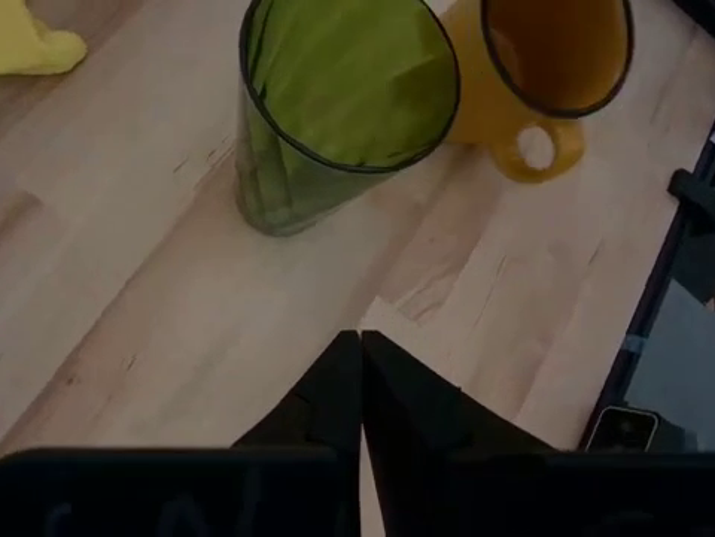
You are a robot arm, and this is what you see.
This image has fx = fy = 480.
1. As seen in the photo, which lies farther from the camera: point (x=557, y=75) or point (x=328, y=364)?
Point (x=557, y=75).
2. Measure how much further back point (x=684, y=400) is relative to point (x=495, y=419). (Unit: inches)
14.2 in.
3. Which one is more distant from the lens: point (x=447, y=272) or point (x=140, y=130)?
Point (x=447, y=272).
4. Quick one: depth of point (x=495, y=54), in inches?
11.1 in.
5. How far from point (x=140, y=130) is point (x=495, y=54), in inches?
8.9 in.
